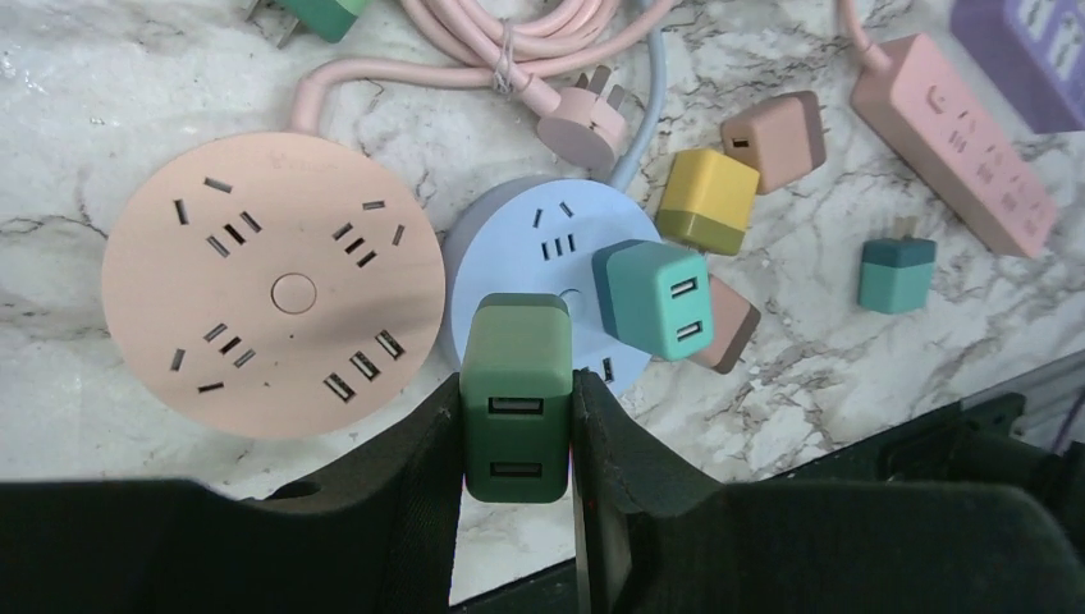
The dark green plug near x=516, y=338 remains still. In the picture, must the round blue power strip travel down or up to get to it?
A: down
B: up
A
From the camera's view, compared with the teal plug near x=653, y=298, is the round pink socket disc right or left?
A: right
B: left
B
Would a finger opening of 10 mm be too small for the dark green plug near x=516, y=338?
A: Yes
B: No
A
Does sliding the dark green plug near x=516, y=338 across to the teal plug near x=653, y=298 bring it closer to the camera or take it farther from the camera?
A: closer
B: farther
B
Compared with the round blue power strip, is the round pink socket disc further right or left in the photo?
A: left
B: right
A
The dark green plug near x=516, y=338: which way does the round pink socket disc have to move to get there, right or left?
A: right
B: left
A
